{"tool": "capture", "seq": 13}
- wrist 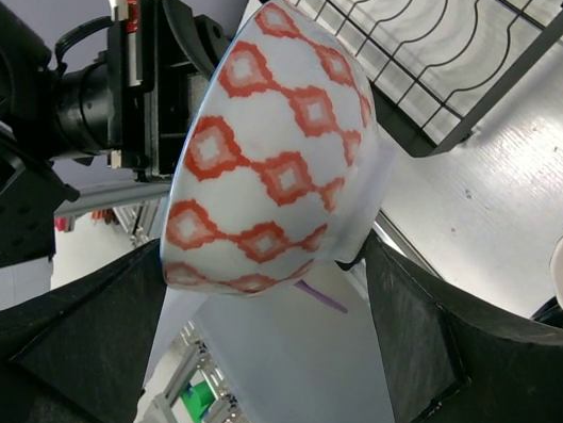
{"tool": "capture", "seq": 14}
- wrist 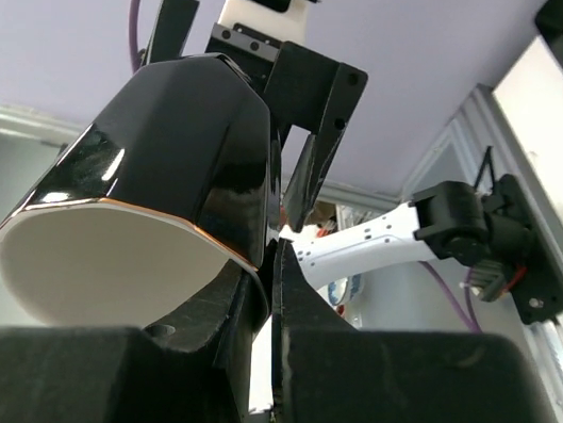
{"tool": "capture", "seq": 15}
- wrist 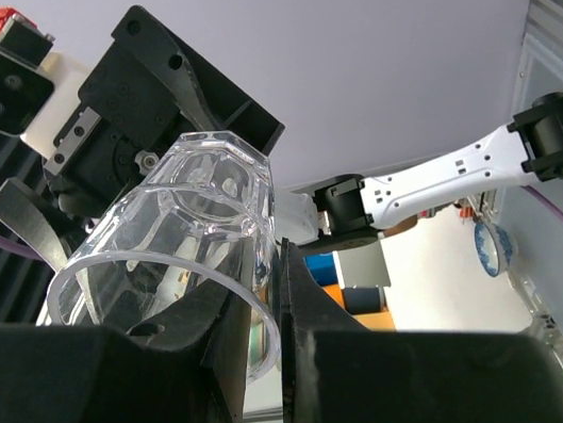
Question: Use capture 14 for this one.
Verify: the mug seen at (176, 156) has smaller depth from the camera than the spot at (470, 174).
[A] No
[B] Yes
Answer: B

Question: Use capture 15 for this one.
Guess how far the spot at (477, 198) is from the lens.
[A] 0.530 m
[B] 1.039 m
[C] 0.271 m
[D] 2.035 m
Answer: B

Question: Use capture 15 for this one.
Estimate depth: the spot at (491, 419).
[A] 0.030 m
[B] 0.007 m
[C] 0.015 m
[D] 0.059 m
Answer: A

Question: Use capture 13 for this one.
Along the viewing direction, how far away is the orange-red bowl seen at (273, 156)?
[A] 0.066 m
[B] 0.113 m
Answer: B

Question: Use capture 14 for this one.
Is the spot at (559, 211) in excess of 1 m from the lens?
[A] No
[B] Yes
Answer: A

